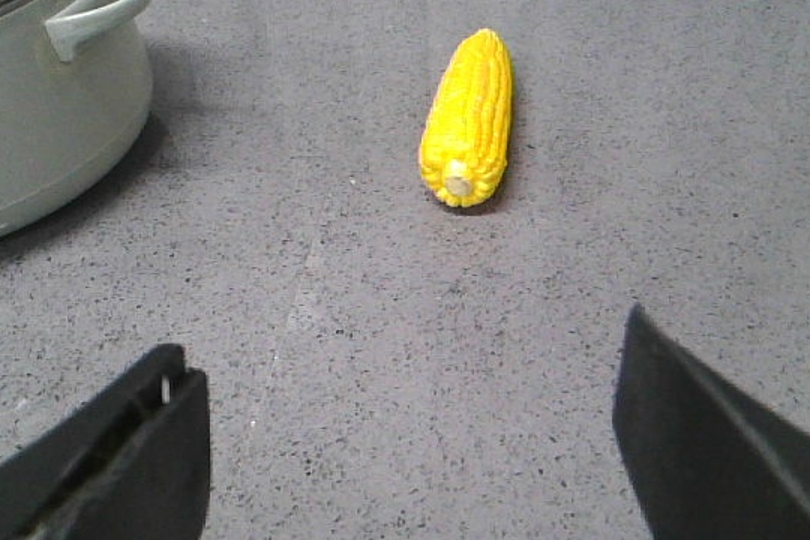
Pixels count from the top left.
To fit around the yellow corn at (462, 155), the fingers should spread 4.9 centimetres.
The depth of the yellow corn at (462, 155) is 41.0 centimetres.
